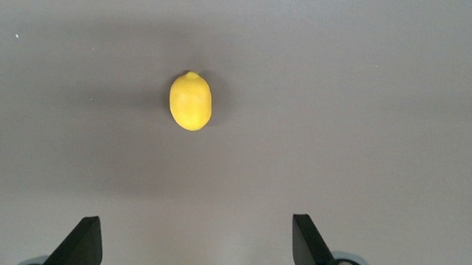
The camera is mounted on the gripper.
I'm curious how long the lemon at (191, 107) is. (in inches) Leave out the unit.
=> 3.4
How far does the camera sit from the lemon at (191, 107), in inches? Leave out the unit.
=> 18.5
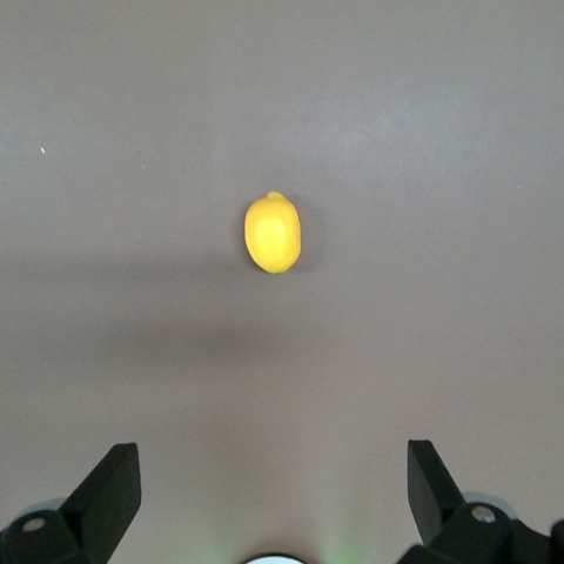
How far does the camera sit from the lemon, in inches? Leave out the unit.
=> 19.1
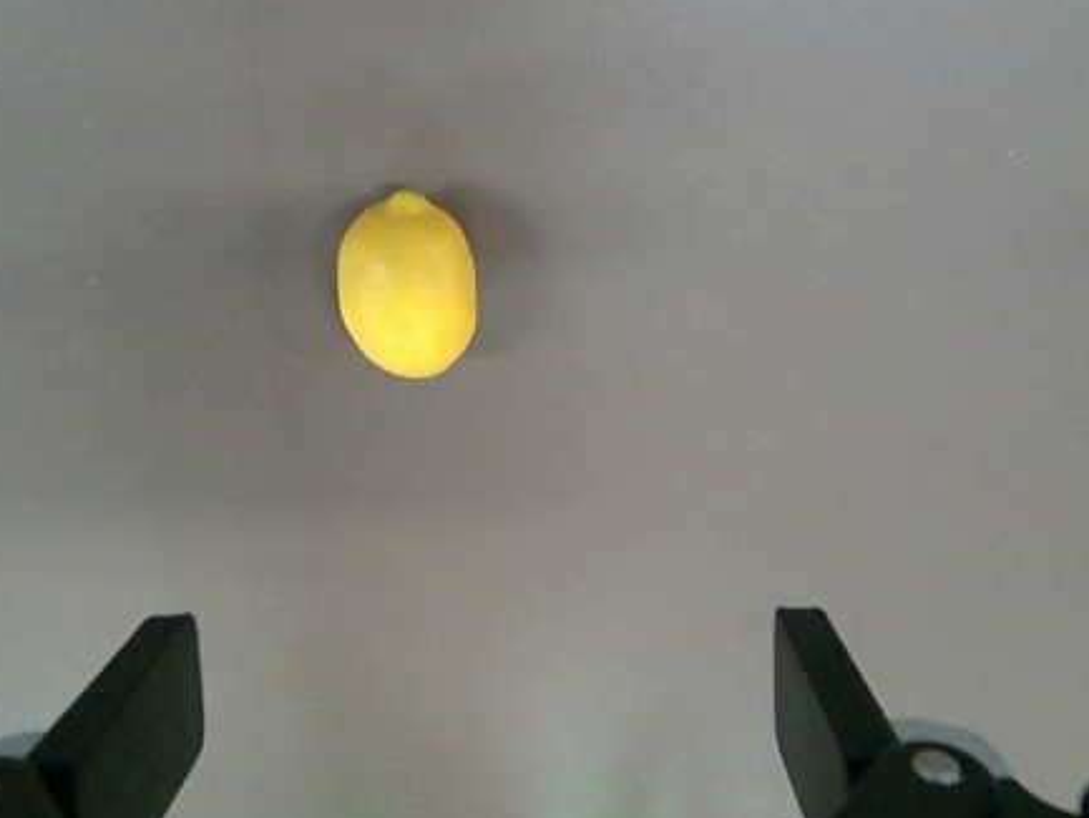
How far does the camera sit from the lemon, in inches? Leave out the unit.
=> 17.0
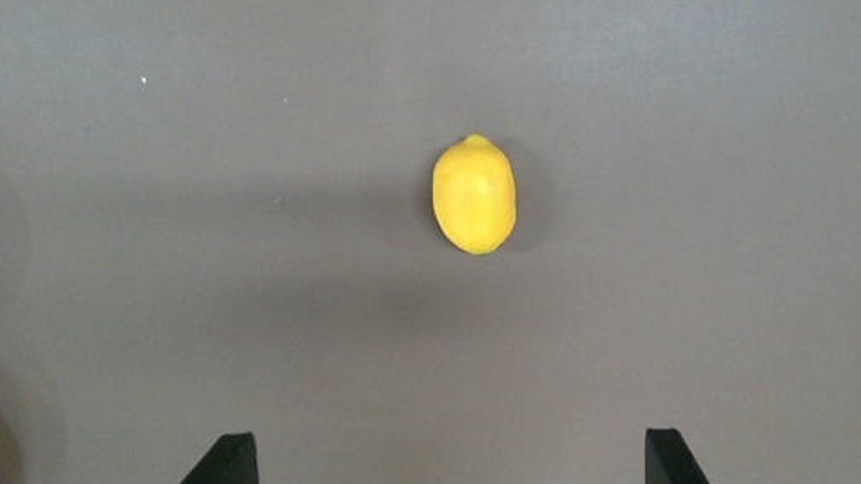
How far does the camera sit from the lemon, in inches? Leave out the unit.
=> 18.7
